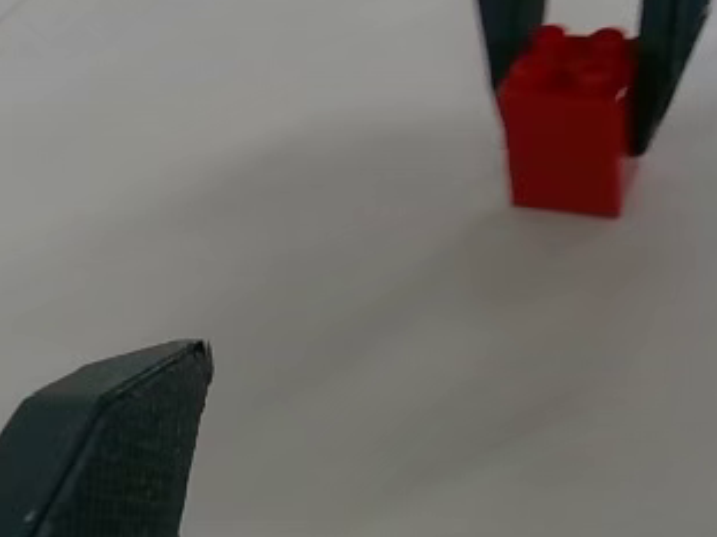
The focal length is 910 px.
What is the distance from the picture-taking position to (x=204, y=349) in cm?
10.4

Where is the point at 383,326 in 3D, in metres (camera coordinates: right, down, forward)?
(0.007, 0.015, 0.231)

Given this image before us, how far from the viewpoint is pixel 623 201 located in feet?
0.803

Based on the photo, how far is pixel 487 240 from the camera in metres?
0.246

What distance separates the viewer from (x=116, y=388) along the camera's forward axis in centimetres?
8.1

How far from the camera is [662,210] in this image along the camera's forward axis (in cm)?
24.0

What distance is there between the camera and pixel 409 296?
9.36 inches

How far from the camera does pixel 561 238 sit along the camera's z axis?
241 mm

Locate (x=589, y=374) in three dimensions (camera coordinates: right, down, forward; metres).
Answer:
(0.053, 0.024, 0.204)

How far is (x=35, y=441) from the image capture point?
0.073 metres

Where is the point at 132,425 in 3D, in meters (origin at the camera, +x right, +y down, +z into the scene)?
(-0.019, 0.014, 0.081)

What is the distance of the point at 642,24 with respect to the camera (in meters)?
0.229
